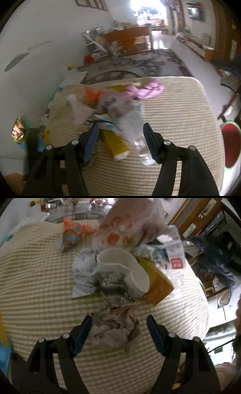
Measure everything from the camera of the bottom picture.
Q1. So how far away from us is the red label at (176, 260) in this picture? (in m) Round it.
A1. Close to 0.14 m.

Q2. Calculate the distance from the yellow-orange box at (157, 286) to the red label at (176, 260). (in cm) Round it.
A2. Looks like 6 cm.

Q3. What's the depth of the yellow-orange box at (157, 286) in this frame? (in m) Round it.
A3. 0.16 m or so.

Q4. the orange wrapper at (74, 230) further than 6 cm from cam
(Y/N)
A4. Y

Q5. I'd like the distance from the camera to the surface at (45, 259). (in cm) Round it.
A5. About 16 cm.

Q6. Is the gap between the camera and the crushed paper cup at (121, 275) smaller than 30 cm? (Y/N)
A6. Y

